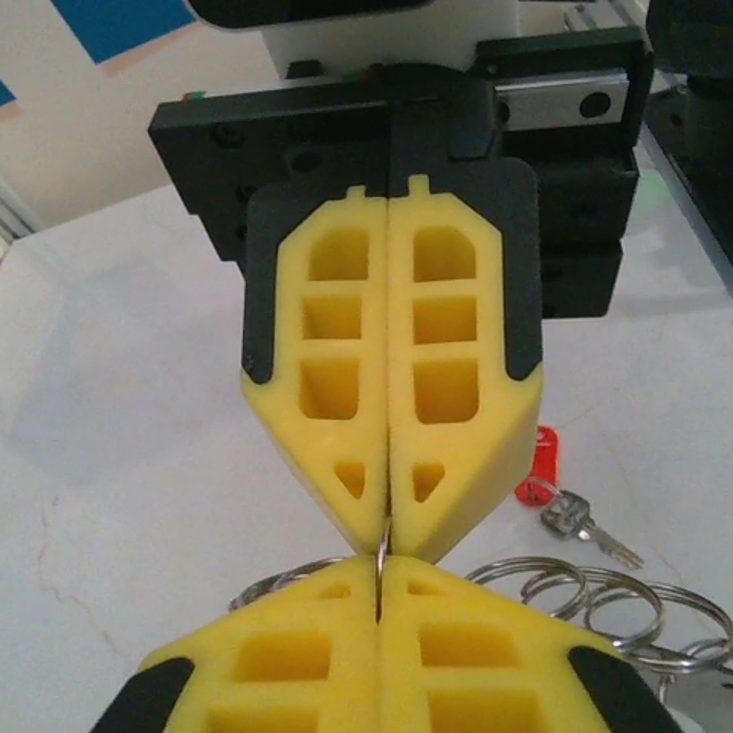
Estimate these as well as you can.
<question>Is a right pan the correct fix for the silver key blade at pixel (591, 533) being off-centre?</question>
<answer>yes</answer>
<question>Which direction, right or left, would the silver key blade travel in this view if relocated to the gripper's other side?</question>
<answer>left</answer>
